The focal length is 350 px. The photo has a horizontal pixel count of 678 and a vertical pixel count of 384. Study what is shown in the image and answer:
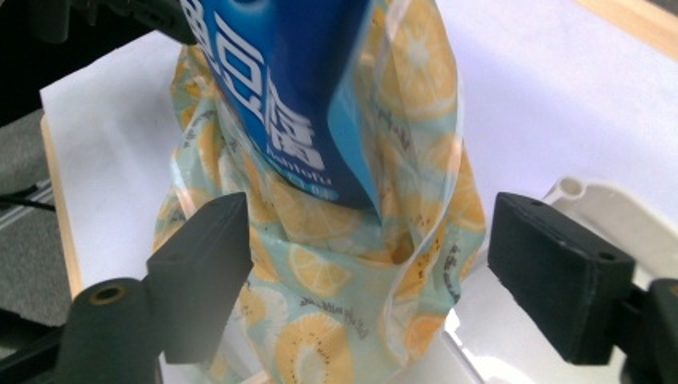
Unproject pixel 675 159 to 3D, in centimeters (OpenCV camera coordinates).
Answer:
(24.1, -2.3, 24.7)

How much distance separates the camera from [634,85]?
27.9 centimetres

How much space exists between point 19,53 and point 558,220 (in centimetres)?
145.9

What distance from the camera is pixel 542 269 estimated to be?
0.08m

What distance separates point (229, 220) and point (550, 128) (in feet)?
0.91

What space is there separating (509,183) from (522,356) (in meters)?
0.12

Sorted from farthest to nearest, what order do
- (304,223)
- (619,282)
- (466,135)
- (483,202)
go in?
(466,135) > (483,202) > (304,223) > (619,282)

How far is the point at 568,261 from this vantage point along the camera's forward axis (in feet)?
0.23

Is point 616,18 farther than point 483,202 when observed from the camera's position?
Yes

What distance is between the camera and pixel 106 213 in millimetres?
302

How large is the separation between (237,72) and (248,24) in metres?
0.02

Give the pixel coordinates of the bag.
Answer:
(320,319)

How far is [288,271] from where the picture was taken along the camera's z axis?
6.44 inches

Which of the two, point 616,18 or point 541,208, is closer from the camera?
point 541,208

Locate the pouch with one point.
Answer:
[279, 88]

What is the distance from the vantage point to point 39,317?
3.316 ft

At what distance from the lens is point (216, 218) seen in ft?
0.27

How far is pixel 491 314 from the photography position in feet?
0.71

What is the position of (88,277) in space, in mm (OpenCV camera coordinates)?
(-201, 69, 278)
